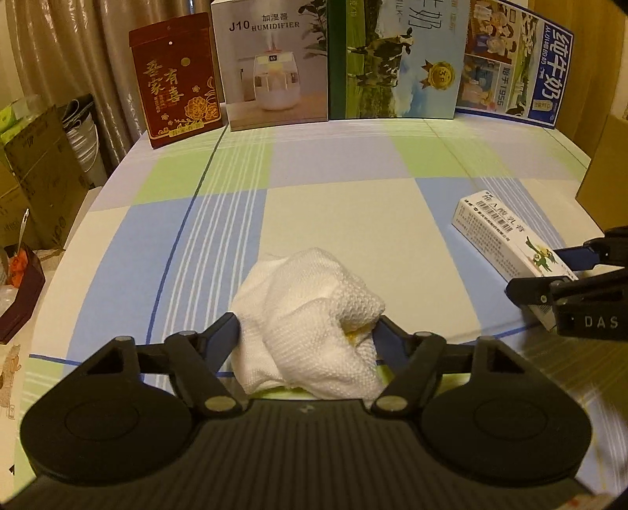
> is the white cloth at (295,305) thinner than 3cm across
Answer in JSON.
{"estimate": false}
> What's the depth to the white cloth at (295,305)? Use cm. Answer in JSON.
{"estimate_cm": 12.4}
